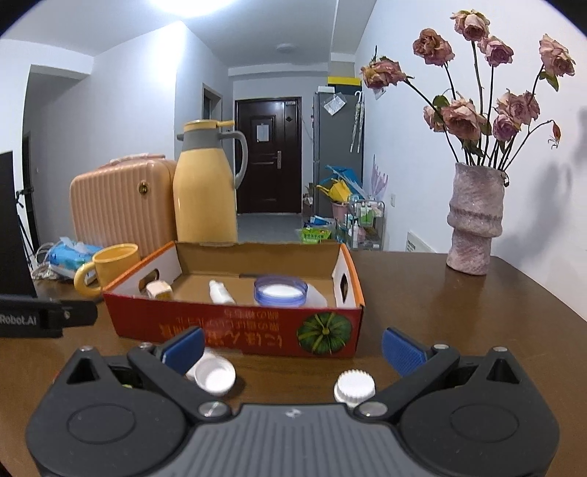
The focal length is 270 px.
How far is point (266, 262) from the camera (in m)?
0.505
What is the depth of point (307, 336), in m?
0.289
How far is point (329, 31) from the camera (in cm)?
245.8
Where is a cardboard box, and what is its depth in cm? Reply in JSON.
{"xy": [247, 327], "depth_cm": 28.9}
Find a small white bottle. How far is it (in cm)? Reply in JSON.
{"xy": [219, 294], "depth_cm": 39.1}
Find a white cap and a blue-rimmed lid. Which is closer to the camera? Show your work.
White cap: pixel (355, 386), depth ~ 23.9 cm
Blue-rimmed lid: pixel (274, 290), depth ~ 32.7 cm
Depths: 23.9 < 32.7
Answer: white cap
